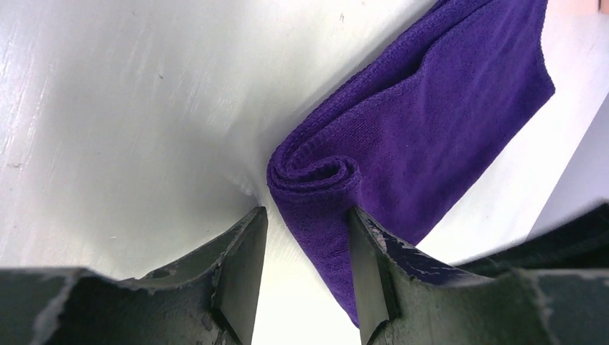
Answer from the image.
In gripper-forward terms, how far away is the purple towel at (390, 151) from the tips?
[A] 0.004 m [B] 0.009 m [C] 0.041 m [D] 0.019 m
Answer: [C] 0.041 m
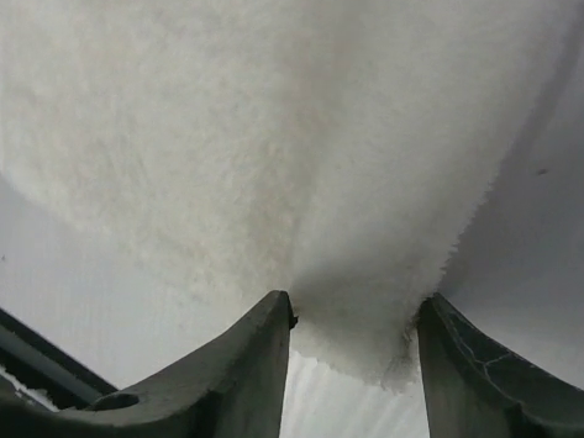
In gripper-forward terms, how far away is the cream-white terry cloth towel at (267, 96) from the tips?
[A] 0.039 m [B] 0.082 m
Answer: [A] 0.039 m
